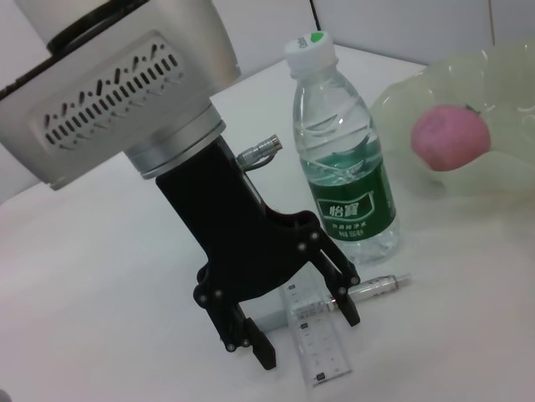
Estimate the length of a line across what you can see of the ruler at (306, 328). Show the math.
True size ≈ 3.0 cm
Edge pixels: (292, 334), (331, 319)
Apparent size = sqrt((331 - 292)^2 + (334 - 319)^2) = 42 px
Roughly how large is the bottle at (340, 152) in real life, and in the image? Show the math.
True size ≈ 18.2 cm
Edge pixels: (303, 36), (375, 262)
Apparent size = sqrt((375 - 303)^2 + (262 - 36)^2) = 237 px
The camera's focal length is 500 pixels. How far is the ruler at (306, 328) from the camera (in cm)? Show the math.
Depth = focal length * true size / apparent size = 500 * 3.0 / 42 = 35.7 cm
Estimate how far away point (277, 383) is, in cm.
34.0
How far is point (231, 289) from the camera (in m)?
0.291
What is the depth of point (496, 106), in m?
0.516
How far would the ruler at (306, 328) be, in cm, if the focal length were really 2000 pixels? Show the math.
Depth = focal length * true size / apparent size = 2000 * 3.0 / 42 = 142.9 cm
